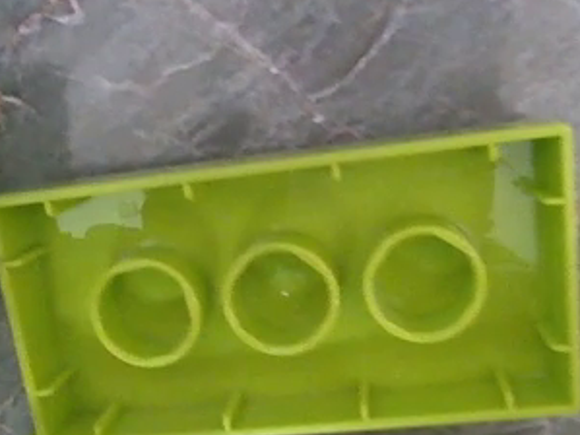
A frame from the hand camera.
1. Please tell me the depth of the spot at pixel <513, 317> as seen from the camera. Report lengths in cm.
Roughly 8.8 centimeters
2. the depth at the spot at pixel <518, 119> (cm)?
Roughly 9.1 centimeters
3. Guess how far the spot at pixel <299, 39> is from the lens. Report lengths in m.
Roughly 0.092 meters
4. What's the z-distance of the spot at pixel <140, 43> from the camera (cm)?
Roughly 9.4 centimeters
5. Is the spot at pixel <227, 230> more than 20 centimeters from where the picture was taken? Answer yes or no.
No
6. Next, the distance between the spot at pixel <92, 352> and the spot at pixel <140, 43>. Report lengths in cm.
Roughly 3.9 centimeters
